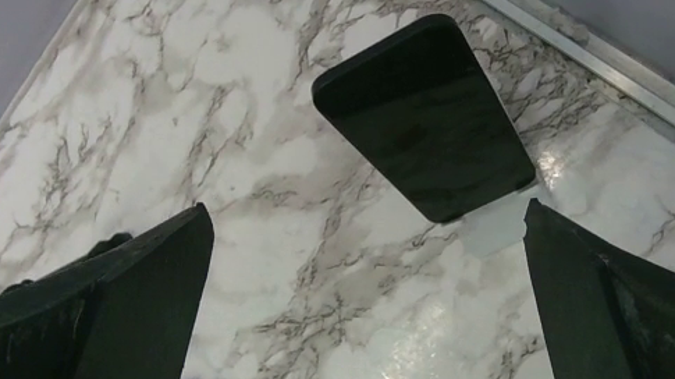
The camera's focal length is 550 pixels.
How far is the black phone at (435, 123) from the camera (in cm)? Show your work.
Physical size ~ 6.9 cm
Edge pixels: (369, 160), (493, 91)
Size in pixels = sqrt((493 - 369)**2 + (160 - 91)**2) = 142 px
Depth = focal length * physical size / size in pixels = 550 * 6.9 / 142 = 26.7 cm
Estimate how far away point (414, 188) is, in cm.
30.3
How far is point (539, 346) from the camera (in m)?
0.355
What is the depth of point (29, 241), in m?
0.510
